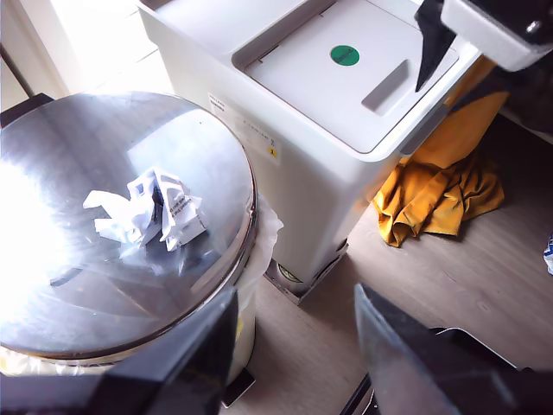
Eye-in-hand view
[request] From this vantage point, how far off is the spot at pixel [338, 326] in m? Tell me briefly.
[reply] The spot at pixel [338, 326] appears at a camera distance of 0.965 m.
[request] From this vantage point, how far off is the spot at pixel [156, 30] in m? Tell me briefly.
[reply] The spot at pixel [156, 30] appears at a camera distance of 0.475 m.
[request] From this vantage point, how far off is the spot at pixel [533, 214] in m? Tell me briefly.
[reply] The spot at pixel [533, 214] appears at a camera distance of 1.169 m.
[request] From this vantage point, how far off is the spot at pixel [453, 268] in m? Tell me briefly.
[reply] The spot at pixel [453, 268] appears at a camera distance of 1.063 m.
